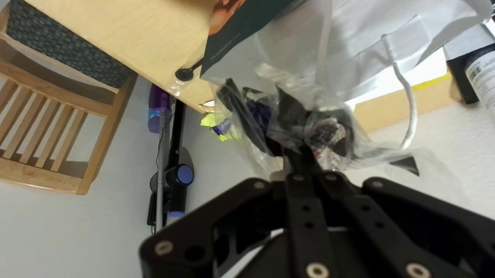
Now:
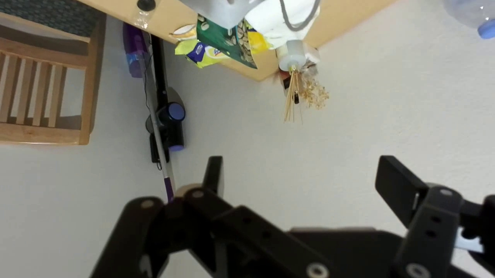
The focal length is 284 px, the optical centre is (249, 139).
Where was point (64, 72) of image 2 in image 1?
[84, 117]
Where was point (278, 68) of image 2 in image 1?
hidden
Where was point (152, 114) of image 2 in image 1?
[159, 173]
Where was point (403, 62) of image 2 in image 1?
[438, 176]
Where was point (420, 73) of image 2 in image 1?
[459, 192]
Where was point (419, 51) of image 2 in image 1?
[457, 168]
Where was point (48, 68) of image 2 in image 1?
[70, 111]
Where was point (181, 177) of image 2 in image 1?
hidden
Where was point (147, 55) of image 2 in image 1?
[169, 113]
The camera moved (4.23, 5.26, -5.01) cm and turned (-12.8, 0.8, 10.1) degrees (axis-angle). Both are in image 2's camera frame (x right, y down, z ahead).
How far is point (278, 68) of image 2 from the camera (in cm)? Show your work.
In image 1: hidden, so can't triangulate
Estimated depth ~ 96.2 cm
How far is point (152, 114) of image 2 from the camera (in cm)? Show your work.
In image 1: (159, 173)
Lens distortion: small
Without the rotation = (159, 173) rotated by (12.8, -0.8, -10.1) degrees = (157, 125)
Disparity in y = 125 - 114 = 11 px
Pixels from centre = 125 - 139 = -14 px
Depth = (focal length * move down - pixels from centre * move ahead) / disparity = (284 * 5.26 - (-14) * (-5.01)) / 11 = (1493.84 - 70.14) / 11 = 1423.7 / 11 = 129.4 cm
